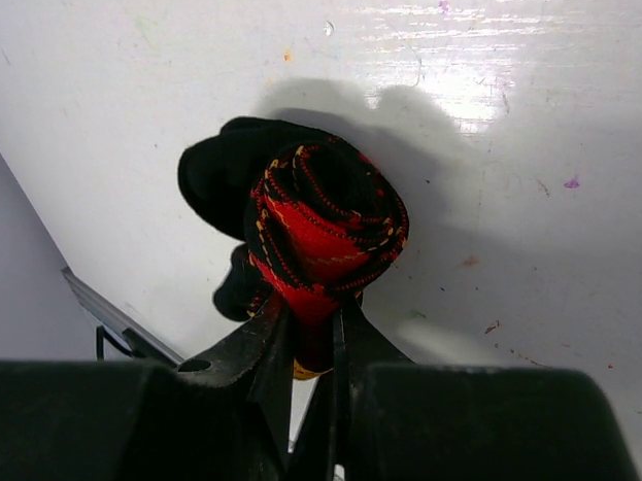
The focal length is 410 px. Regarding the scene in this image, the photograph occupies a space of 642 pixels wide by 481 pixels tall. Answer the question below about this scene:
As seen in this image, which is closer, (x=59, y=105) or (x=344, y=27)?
(x=344, y=27)

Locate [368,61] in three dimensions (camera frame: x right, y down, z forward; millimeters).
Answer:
(14, -53, 119)

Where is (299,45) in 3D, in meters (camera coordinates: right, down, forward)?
(-0.007, -0.064, 0.132)

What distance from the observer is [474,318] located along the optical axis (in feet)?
0.472

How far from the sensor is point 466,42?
0.099 m

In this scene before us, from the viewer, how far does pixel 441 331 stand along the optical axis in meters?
0.158

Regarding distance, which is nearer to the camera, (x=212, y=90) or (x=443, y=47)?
(x=443, y=47)

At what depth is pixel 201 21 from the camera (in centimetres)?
15.5

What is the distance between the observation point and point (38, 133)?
14.33 inches

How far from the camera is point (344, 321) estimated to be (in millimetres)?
102

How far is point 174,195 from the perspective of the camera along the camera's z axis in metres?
0.249

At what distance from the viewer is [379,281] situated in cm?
16.7

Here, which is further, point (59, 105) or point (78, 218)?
point (78, 218)

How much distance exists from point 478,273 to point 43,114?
0.357m

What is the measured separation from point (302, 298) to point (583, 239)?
0.255 ft

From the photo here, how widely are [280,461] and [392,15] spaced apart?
115 mm

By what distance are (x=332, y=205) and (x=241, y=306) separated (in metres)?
0.059

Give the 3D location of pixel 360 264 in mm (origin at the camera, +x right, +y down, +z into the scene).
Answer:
(12, 7, 119)

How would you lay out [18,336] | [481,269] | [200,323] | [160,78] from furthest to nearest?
[18,336] → [200,323] → [160,78] → [481,269]

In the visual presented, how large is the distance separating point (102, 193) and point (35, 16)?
0.131 meters

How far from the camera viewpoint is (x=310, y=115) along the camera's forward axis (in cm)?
14.4

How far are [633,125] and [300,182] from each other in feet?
0.265

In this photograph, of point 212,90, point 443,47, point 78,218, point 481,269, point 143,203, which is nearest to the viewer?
point 443,47
